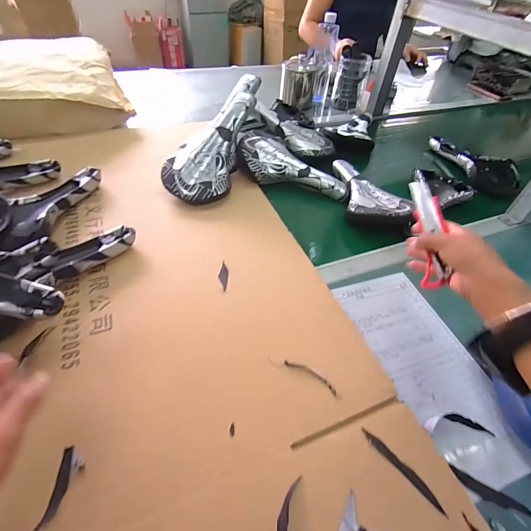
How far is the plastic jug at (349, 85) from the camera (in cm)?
95.8
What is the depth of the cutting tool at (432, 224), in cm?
40.8
